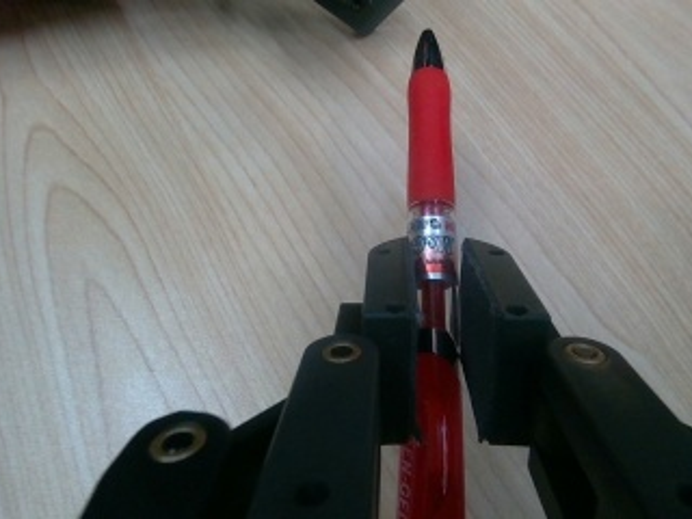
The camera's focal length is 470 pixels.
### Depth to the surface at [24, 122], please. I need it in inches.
about 6.9 in

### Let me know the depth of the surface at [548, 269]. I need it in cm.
about 14.5 cm

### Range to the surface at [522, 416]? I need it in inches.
about 3.0 in

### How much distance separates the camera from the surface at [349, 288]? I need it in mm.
about 144 mm

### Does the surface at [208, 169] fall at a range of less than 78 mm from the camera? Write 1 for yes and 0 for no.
0

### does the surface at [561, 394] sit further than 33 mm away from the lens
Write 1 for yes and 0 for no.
1

